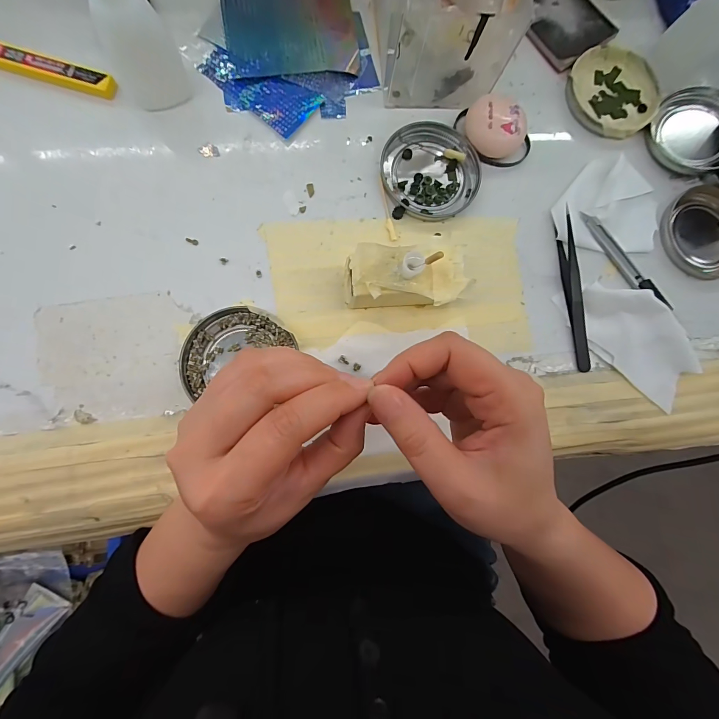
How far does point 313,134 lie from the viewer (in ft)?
0.89

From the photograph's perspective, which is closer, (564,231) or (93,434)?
(93,434)

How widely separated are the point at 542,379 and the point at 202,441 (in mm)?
242

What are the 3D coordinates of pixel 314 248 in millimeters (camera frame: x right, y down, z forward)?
(-35, -85, 260)

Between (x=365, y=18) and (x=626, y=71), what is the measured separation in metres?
0.24

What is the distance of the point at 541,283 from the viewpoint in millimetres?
276

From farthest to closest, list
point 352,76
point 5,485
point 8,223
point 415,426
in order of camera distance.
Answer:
point 352,76
point 8,223
point 5,485
point 415,426

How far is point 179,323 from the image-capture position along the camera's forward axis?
245mm

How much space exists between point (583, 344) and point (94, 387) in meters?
0.36

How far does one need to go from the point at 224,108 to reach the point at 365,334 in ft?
0.69

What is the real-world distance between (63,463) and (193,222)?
7.34 inches

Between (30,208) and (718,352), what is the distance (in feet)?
1.77

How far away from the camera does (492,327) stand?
0.873 ft

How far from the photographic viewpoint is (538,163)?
28.5 cm

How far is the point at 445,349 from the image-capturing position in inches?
6.03

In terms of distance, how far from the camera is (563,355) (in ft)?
0.88

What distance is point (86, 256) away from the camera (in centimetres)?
24.5

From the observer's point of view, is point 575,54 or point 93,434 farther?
point 575,54

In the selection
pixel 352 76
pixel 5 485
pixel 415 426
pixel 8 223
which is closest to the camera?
pixel 415 426

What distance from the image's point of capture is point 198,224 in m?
0.26

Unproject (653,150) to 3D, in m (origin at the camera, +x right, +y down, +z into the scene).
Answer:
(0.258, -0.183, 0.298)

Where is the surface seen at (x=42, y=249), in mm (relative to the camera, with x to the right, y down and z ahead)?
(-223, -77, 239)

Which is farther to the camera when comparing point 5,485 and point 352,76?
point 352,76
